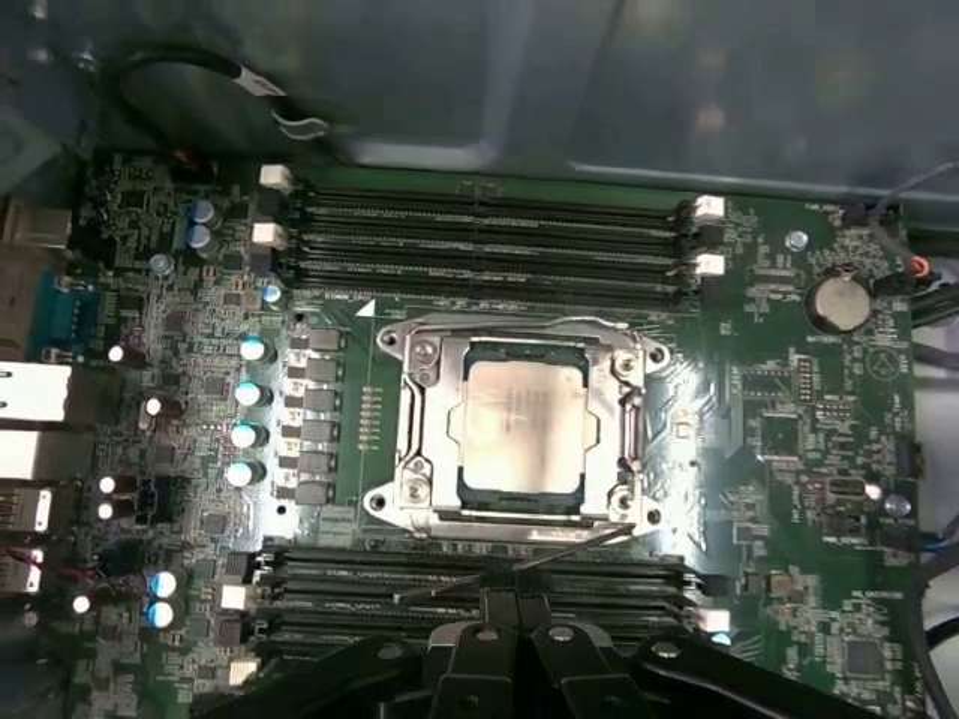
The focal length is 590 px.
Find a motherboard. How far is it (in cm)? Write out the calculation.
Position in the image: (397, 381)
Endpoints: (95, 436), (913, 433)
Size in the image = sqrt((913 - 95)^2 + (436 - 433)^2) = 818 px
Physical size ≈ 29.3 cm
Distance from the camera = focal length * physical size / size in the image = 590 * 29.3 / 818 = 21.1 cm
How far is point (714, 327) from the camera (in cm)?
21.8
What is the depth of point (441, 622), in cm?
19.5
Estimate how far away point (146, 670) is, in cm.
19.4
